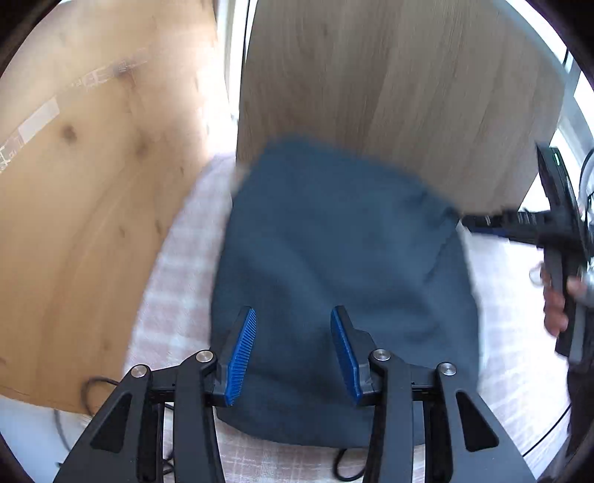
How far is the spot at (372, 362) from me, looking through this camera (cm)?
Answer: It's roughly 6.9 centimetres from the lens.
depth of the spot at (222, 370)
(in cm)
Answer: 6.8 centimetres or so.
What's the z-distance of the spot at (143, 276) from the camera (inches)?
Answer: The depth is 7.5 inches.
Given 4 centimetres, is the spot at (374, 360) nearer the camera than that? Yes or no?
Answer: no
